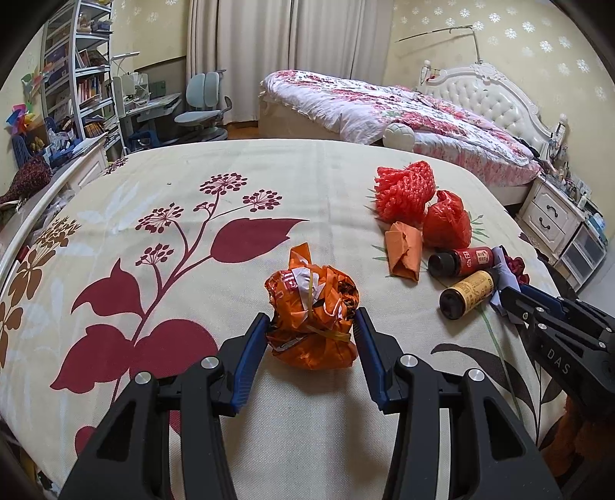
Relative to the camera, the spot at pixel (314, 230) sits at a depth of 201 mm.
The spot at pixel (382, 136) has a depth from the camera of 589 mm.
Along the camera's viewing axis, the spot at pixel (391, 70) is 2353 mm out.
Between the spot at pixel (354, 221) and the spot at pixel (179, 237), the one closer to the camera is the spot at pixel (179, 237).
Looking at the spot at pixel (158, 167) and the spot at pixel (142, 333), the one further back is the spot at pixel (158, 167).
